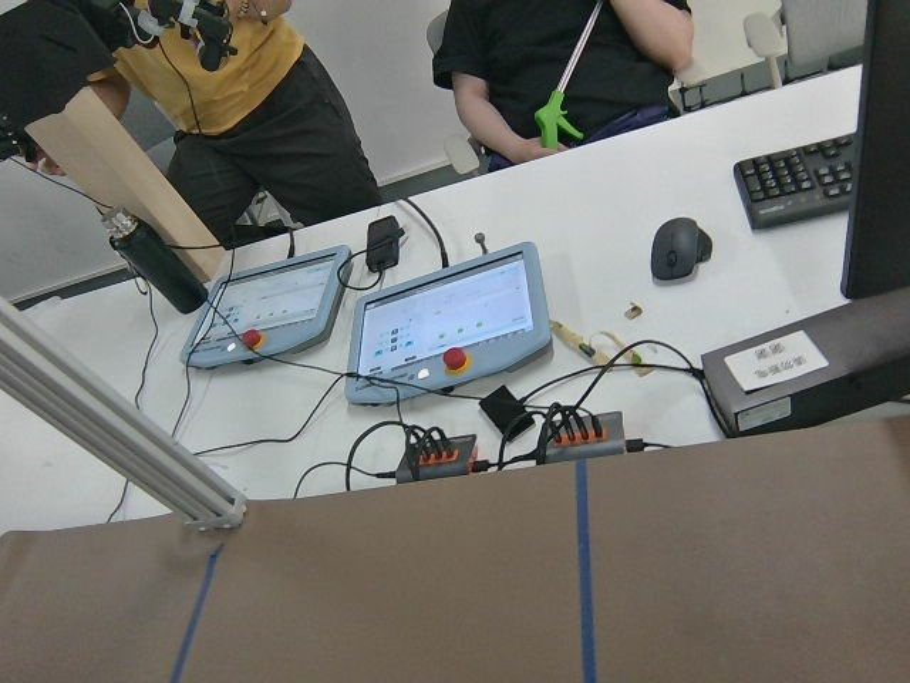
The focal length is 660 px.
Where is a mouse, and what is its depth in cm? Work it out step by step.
Location: (680, 248)
Edges: (651, 249), (711, 249)
Span in pixels = 711 - 651 = 60 px
Real span ~ 7.4 cm
Distance = focal length * real span / span in pixels = 660 * 7.4 / 60 = 81.4 cm
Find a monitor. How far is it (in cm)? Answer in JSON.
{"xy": [876, 256], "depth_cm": 52.8}
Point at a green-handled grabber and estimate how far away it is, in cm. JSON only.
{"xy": [550, 120], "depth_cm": 134.4}
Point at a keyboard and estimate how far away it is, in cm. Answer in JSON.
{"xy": [801, 184], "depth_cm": 84.4}
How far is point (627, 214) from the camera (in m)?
0.961
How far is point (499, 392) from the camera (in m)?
0.813
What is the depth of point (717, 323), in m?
0.773
